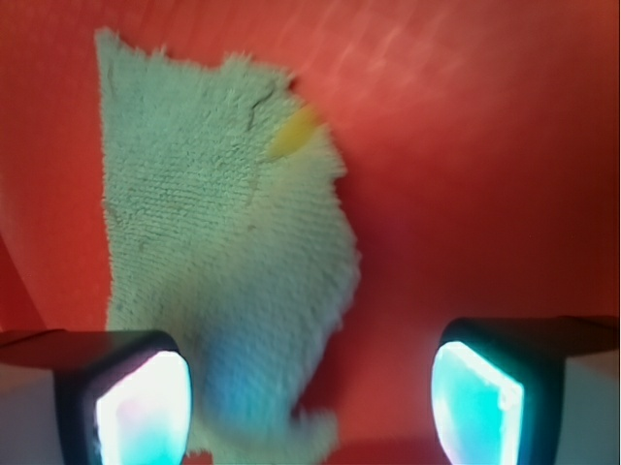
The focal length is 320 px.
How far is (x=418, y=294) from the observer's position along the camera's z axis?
0.304 ft

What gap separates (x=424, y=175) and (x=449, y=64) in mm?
28

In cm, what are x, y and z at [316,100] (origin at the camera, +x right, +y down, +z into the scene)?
(0.6, -3.6, 8.4)

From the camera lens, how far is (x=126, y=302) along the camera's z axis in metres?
0.111

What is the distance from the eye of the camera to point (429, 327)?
0.095 meters

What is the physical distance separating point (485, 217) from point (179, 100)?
90 millimetres

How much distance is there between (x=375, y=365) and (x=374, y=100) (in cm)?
8.0

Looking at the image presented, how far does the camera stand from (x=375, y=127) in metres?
0.083

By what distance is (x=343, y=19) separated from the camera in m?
0.078

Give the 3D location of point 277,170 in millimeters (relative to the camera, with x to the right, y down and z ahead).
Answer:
(-5, -19, 88)

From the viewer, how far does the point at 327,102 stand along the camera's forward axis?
83 millimetres

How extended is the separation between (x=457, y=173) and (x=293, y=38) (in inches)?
2.18

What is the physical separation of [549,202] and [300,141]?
0.067 metres

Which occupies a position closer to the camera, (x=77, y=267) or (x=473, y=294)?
(x=473, y=294)

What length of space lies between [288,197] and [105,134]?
62 millimetres

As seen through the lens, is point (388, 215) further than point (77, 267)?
No

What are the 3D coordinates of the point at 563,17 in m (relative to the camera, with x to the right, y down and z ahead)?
(0.064, -0.053, 0.066)

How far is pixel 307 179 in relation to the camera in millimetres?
85

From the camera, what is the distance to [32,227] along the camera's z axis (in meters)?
0.115

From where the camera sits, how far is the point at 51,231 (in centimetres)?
11.3
